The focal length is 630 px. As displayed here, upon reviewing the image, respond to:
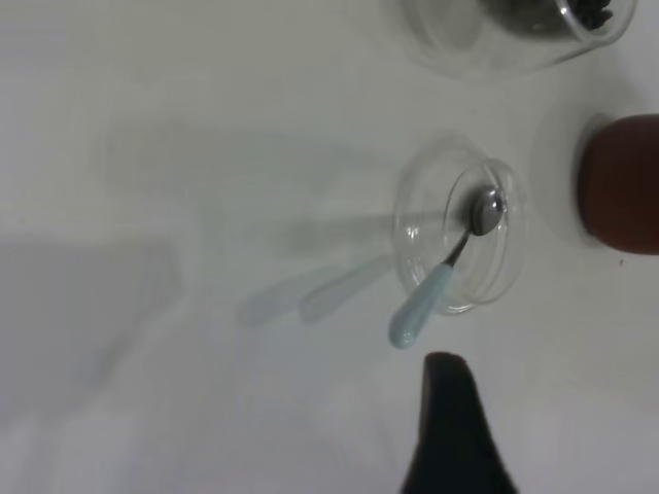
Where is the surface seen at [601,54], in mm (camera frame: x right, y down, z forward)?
(175, -133, 422)

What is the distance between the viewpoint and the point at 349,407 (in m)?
0.289

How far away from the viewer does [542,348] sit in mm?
403

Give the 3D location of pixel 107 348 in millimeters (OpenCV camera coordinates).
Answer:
(-75, 31, 208)

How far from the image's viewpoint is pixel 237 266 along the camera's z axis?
24.0 centimetres

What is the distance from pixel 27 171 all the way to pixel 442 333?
21.6 cm

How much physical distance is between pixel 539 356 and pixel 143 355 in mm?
270

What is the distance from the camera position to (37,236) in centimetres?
19.0

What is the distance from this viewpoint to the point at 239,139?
9.28 inches

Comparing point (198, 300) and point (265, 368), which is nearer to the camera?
point (198, 300)

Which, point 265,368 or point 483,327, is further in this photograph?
point 483,327

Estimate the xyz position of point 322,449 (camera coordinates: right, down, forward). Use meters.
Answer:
(-0.006, 0.086, 0.280)

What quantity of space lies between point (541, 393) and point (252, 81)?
0.282m

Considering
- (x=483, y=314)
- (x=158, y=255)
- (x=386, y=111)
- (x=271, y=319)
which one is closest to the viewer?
(x=158, y=255)

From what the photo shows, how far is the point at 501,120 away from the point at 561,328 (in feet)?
0.496

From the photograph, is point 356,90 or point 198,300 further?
point 356,90

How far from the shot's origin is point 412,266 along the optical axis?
1.016ft

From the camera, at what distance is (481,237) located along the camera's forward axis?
34.5 cm

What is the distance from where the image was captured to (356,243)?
28.2 centimetres

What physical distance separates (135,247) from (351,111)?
4.47 inches

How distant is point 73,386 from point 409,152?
17.9 cm

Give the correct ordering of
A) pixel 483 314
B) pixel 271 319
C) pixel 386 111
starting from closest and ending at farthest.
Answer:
pixel 271 319 < pixel 386 111 < pixel 483 314

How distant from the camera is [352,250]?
0.281m
